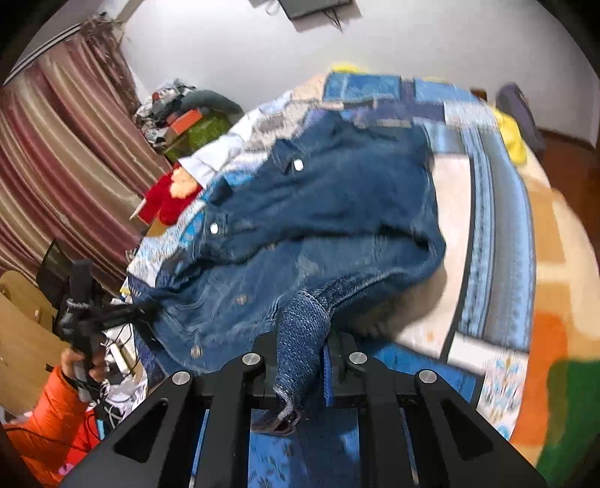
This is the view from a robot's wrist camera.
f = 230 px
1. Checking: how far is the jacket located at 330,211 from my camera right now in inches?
Measured from the camera, the jacket located at 330,211 is 12.0in away.
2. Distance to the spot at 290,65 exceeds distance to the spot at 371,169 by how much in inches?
Subtracting the depth of the spot at 371,169 from that of the spot at 290,65 gives 36.0in.
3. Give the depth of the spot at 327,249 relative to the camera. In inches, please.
The distance between the camera and the spot at 327,249 comes out to 11.4in.
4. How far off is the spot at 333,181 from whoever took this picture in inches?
The camera is separated from the spot at 333,181 by 12.4in.
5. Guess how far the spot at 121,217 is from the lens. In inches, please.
In camera coordinates, the spot at 121,217 has a depth of 54.4in.
